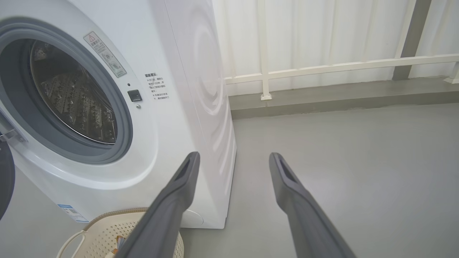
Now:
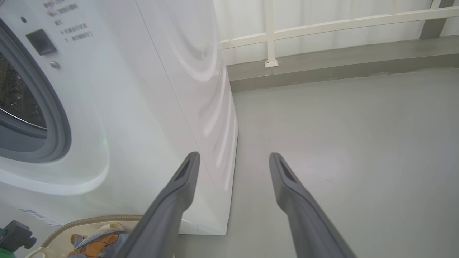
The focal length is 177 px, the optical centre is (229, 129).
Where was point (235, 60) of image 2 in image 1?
[236, 92]
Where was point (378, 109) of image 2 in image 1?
[350, 138]
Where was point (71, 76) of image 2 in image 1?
[146, 113]
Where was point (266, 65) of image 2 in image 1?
[261, 98]
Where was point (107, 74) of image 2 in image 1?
[170, 114]
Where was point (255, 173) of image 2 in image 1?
[249, 185]
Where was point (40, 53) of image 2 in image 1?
[132, 100]
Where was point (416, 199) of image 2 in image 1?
[370, 207]
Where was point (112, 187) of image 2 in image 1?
[149, 183]
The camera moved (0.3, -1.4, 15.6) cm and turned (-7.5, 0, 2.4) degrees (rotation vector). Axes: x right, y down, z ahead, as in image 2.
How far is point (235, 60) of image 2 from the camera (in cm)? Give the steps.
Match in image 1: (236, 92)
Lens distortion: small
With the camera's turn undone = (236, 92) rotated by (7.5, 0, -2.4) degrees = (234, 67)
Shift in y = 67 - 60 = 7 px, too small to triangulate
Depth by eye ~ 102.3 cm
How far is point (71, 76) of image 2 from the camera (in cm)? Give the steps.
Match in image 1: (146, 113)
Lens distortion: too large to triangulate
Depth by eye ~ 18.0 cm
